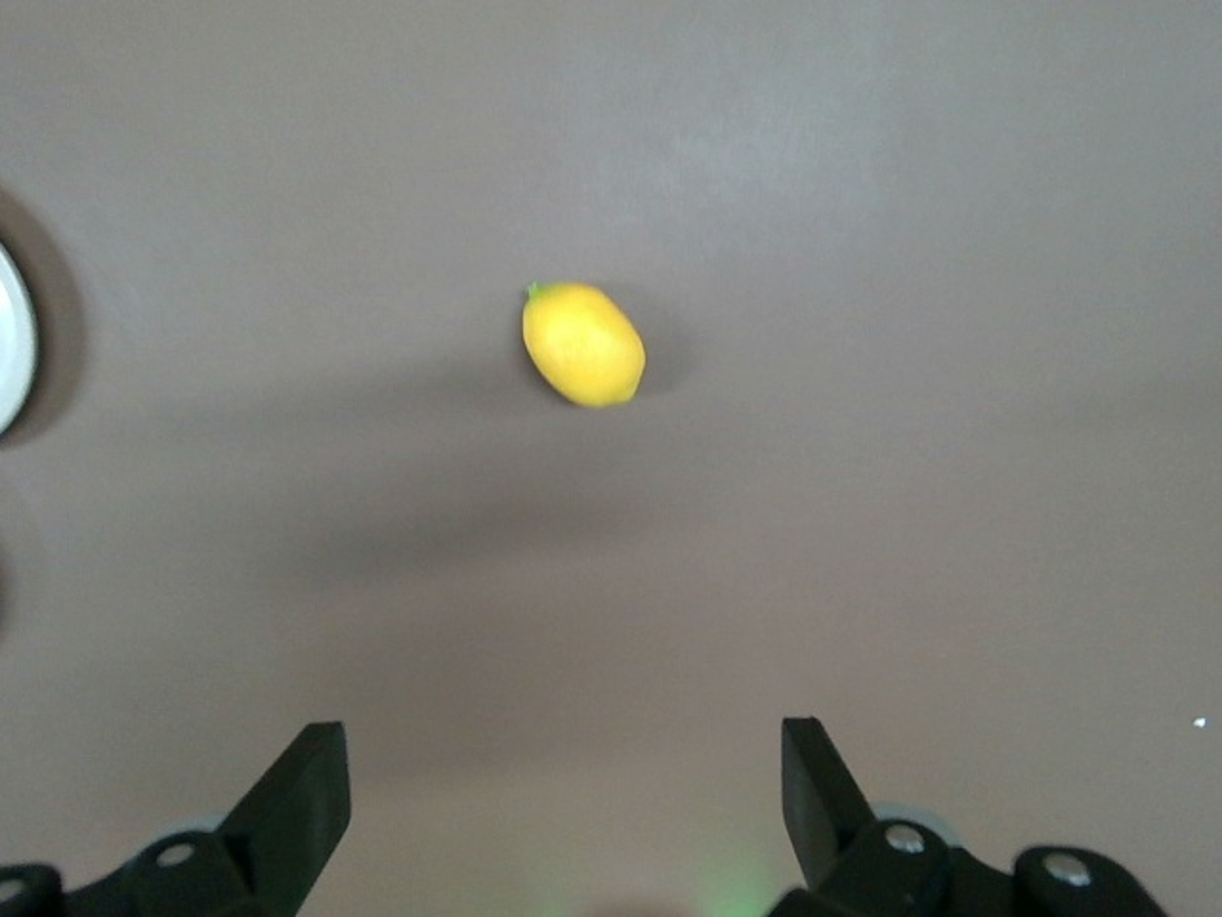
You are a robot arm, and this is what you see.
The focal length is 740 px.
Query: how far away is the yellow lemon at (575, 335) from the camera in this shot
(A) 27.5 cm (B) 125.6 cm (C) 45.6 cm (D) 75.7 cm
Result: (C)
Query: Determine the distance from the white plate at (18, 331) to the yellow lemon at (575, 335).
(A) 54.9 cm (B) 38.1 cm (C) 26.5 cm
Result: (B)
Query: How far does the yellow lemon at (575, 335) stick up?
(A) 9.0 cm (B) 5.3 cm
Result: (B)
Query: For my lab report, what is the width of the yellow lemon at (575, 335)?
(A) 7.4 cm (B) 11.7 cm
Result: (A)
